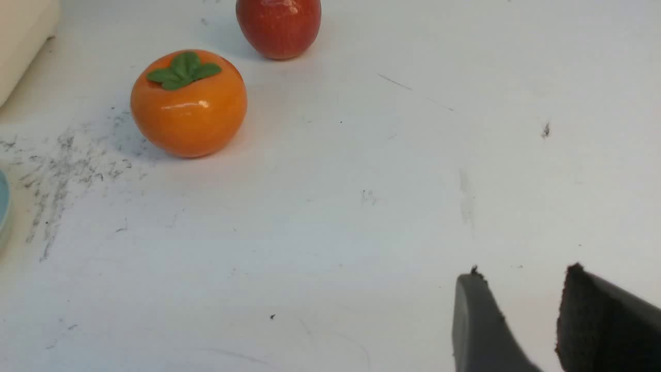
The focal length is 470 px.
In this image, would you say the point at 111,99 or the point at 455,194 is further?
the point at 111,99

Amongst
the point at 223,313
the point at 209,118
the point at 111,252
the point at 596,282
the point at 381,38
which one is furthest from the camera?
the point at 381,38

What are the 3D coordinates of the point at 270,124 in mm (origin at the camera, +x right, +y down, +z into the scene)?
(-57, -58, 383)

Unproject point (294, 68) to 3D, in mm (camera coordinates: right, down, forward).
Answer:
(-44, -121, 449)

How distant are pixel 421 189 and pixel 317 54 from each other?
217 millimetres

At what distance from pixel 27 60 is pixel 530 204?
1.505ft

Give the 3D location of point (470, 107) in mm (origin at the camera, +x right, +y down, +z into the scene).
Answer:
(105, -71, 381)

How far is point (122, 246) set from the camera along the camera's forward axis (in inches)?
11.57

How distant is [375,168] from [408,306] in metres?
0.115

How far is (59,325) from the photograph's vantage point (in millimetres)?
254

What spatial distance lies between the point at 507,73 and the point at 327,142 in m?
0.180

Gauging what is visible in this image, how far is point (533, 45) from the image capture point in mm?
451

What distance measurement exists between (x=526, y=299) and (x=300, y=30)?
0.306 meters

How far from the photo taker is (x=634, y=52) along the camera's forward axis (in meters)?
0.433

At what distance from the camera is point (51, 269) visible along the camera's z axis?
0.930 feet

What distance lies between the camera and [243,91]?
1.140ft

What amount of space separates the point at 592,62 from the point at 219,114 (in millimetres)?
331

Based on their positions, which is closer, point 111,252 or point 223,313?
point 223,313

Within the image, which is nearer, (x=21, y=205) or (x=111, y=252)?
(x=111, y=252)

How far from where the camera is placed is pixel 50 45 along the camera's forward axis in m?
0.518

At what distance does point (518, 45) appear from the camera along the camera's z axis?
1.485 feet

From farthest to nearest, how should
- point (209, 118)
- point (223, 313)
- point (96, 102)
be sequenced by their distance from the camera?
point (96, 102), point (209, 118), point (223, 313)

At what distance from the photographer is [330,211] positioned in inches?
12.03
